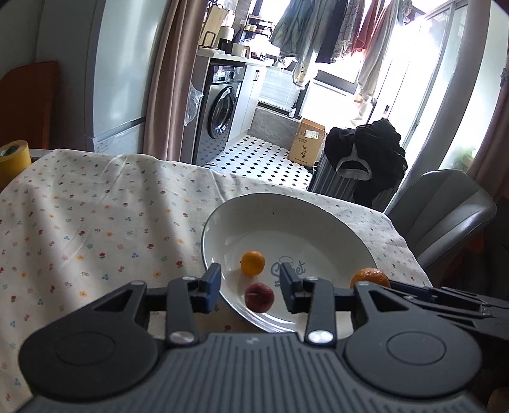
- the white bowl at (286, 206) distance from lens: 31 centimetres
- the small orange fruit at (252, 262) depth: 23 centimetres
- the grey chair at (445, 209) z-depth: 70 centimetres
